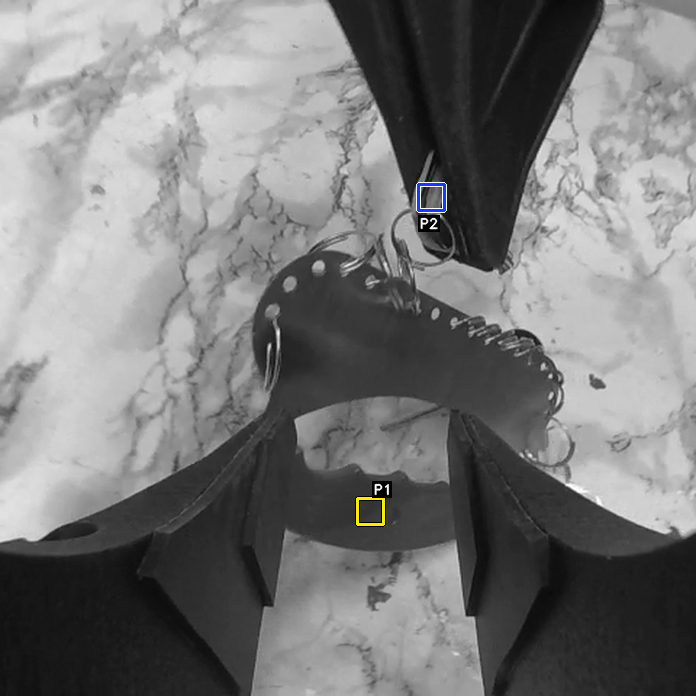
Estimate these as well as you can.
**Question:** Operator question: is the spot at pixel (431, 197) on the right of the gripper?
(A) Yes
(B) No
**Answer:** (A) Yes

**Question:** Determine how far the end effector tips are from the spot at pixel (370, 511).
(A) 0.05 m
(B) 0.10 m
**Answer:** (A) 0.05 m

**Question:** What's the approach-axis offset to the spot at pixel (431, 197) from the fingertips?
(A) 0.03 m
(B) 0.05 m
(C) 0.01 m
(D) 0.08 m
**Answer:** (B) 0.05 m

